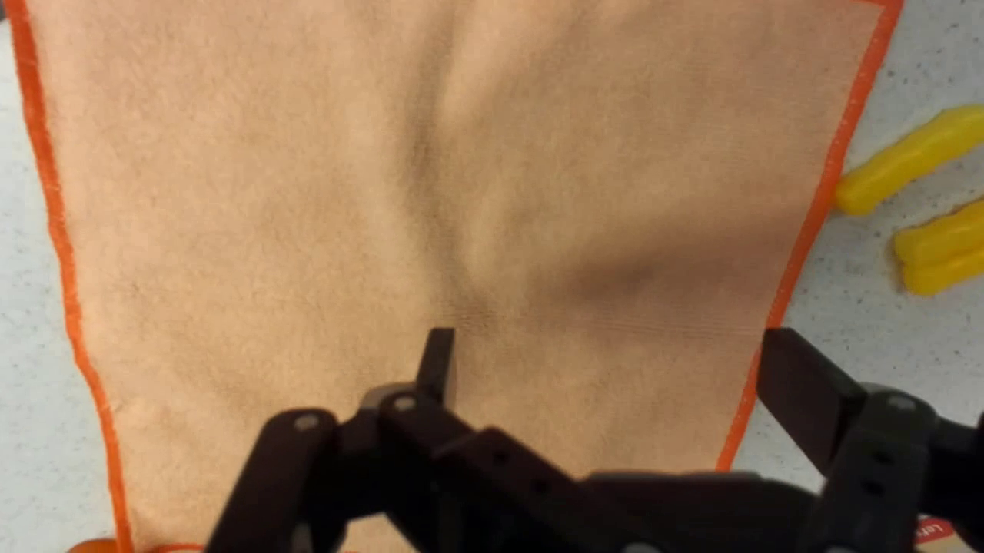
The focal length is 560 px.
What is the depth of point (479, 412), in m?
0.24
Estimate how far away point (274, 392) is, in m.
0.23
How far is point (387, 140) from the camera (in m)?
0.19
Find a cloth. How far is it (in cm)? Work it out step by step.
Location: (254, 230)
Endpoints: (74, 275), (783, 275)
Span in pixels = 783 − 74 = 709 px
Physical span ≈ 26.7 cm
Distance = focal length × physical span / span in pixels = 560 × 26.7 / 709 = 21.1 cm
